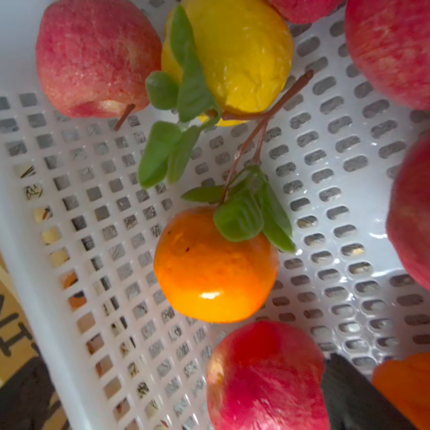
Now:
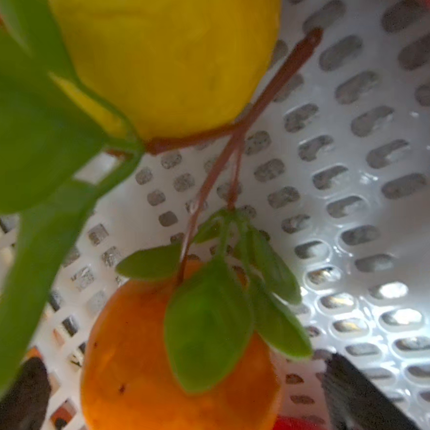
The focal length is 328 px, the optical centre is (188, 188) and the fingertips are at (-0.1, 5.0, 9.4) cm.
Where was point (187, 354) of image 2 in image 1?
[228, 225]
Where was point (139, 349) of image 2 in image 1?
[198, 231]
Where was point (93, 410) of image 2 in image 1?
[168, 263]
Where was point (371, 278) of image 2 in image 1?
[335, 223]
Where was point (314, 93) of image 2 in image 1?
[308, 107]
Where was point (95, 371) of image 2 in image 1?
[170, 244]
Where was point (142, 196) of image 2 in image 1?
[192, 167]
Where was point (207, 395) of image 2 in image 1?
[238, 247]
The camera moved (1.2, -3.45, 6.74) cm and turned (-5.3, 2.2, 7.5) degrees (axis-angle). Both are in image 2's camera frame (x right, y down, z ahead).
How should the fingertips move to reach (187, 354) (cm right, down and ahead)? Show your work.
Match in image 1: (228, 225)
Lens distortion: small
Corrected for the turn = (228, 225) rotated by (5.3, -2.2, -7.5) degrees = (218, 190)
Disparity in y = 190 - 354 = -164 px
Pixels from centre = 190 - 188 = 2 px
Depth = (focal length * move down - pixels from centre * move ahead) / disparity = (328 * (-3.45) - 2 * 6.74) / (-164) = (-1131.6 - 13.48) / (-164) = -1145.08 / (-164) = 7.0 cm
Right of the camera ~ 0.0 cm
Down from the camera ~ 3.3 cm
From the fingertips = (right, down, depth) - fingertips = (0.0, 3.3, 7.0) - (-0.1, 5.0, 9.4) = (0.1, -1.7, -2.4) cm
Between the fingers? no
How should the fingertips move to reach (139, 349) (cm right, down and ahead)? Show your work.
Match in image 1: (198, 231)
Lens distortion: small
Corrected for the turn = (198, 231) rotated by (5.3, -2.2, -7.5) degrees = (189, 200)
Disparity in y = 200 - 349 = -149 px
Pixels from centre = 200 - 188 = 12 px
Depth = (focal length * move down - pixels from centre * move ahead) / disparity = (328 * (-3.45) - 12 * 6.74) / (-149) = (-1131.6 - 80.88) / (-149) = -1212.48 / (-149) = 8.1 cm
Right of the camera ~ -1.2 cm
Down from the camera ~ 3.7 cm
From the fingertips = (right, down, depth) - fingertips = (-1.2, 3.7, 8.1) - (-0.1, 5.0, 9.4) = (-1.1, -1.3, -1.3) cm
Between the fingers? maybe
